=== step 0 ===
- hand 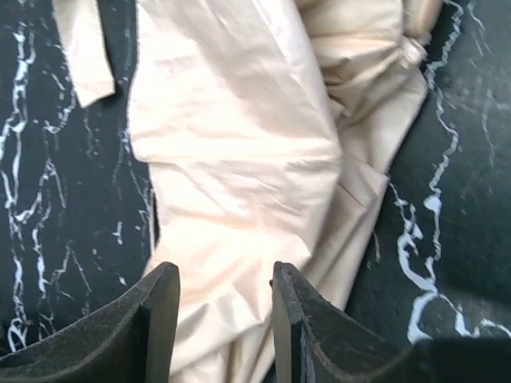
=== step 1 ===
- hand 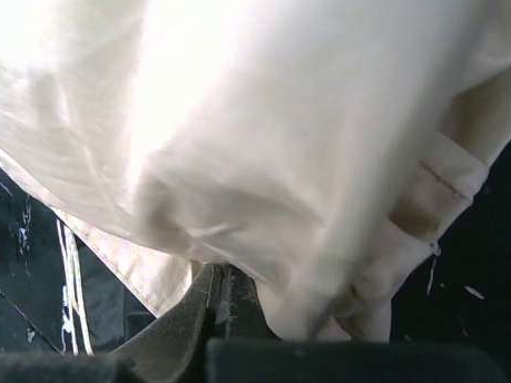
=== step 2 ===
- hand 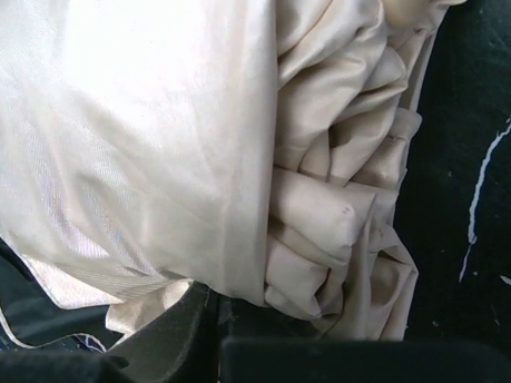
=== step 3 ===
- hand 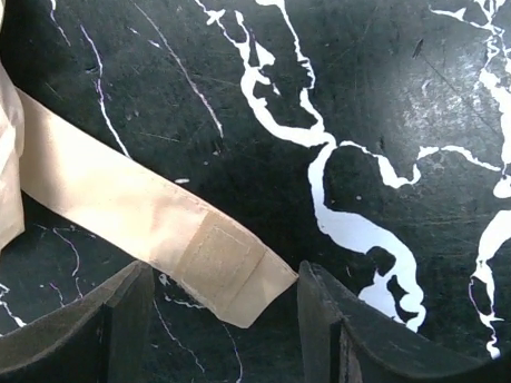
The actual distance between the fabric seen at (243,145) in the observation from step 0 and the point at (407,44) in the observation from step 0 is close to 8 centimeters.
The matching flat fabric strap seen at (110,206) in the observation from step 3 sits 15 centimeters from the camera.
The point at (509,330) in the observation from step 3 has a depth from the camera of 15 centimeters.
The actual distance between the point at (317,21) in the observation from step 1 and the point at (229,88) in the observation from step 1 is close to 2 centimeters.
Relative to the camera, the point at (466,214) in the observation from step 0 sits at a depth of 22 centimeters.
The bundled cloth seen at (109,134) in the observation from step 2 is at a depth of 8 centimeters.
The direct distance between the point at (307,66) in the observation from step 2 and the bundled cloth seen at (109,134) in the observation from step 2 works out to 3 centimeters.
